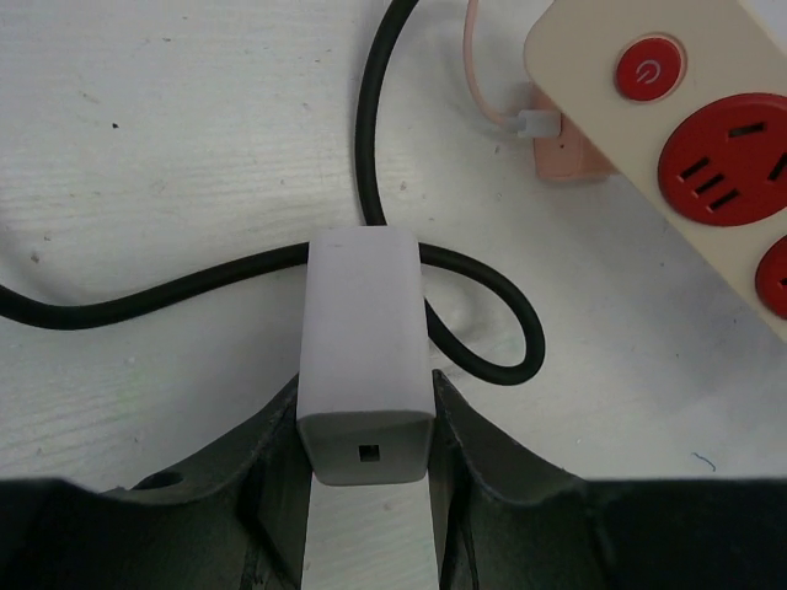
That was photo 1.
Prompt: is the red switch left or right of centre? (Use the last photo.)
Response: right

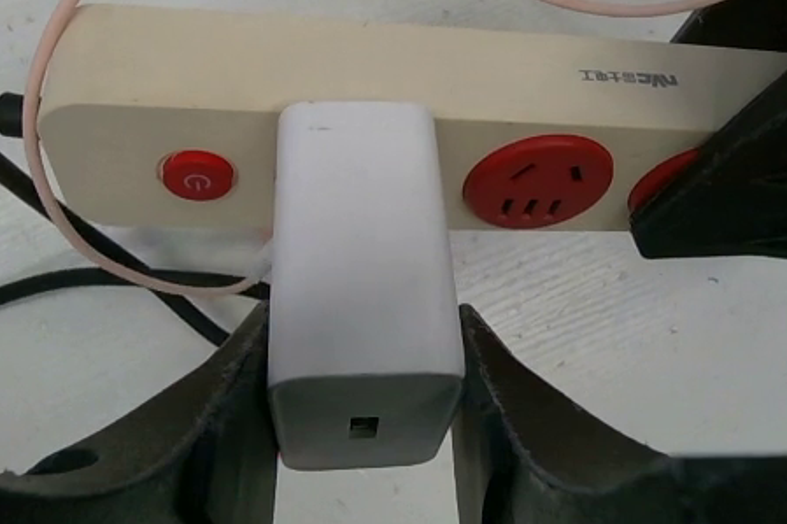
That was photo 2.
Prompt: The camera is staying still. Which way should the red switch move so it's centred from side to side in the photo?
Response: right

